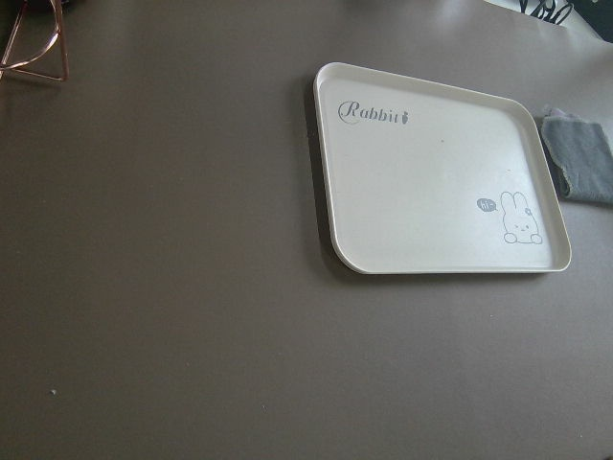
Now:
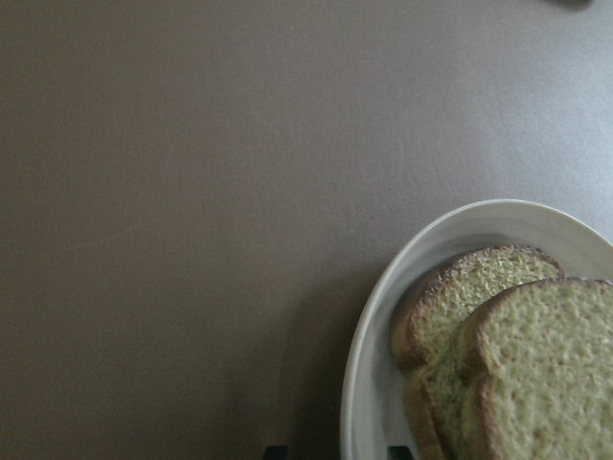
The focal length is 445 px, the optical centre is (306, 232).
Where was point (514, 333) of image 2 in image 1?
out of view
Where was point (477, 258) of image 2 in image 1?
out of view
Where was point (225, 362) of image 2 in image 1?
out of view
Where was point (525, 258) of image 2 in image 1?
out of view
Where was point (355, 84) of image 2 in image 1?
[405, 407]
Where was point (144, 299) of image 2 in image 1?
out of view
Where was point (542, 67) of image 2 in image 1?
[517, 343]
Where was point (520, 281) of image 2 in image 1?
out of view
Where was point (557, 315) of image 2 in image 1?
out of view
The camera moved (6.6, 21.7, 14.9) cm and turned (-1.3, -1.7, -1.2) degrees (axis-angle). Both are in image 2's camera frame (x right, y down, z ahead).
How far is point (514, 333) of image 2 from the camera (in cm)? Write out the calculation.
Match in image 1: out of view, so can't triangulate
Estimated depth ≈ 16.7 cm
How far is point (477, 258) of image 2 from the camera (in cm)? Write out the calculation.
Match in image 1: out of view, so can't triangulate
Estimated depth ≈ 19.8 cm
